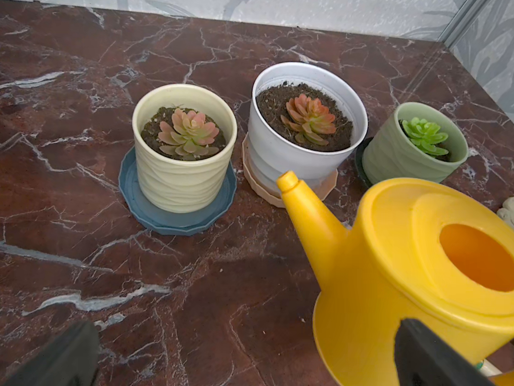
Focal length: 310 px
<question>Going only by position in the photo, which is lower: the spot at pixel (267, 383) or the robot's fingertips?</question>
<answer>the spot at pixel (267, 383)</answer>
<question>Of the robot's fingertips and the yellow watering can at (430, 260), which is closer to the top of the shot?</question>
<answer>the yellow watering can at (430, 260)</answer>
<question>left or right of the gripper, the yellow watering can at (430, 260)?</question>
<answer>right</answer>
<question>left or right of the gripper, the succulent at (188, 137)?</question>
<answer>left</answer>
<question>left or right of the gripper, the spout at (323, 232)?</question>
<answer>right</answer>
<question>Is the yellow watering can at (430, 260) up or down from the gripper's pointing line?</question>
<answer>down</answer>
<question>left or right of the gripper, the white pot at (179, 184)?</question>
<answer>left</answer>
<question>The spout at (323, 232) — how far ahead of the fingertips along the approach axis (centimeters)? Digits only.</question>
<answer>11.0</answer>
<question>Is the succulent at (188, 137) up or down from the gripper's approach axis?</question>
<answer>down</answer>
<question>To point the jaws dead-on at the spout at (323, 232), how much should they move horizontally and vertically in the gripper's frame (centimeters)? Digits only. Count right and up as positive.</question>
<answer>(5.6, -5.2)</answer>
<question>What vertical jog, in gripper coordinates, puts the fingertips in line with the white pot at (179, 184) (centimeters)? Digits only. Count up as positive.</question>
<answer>-6.9</answer>
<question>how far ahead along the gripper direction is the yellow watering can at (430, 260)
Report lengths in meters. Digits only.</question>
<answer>0.057</answer>
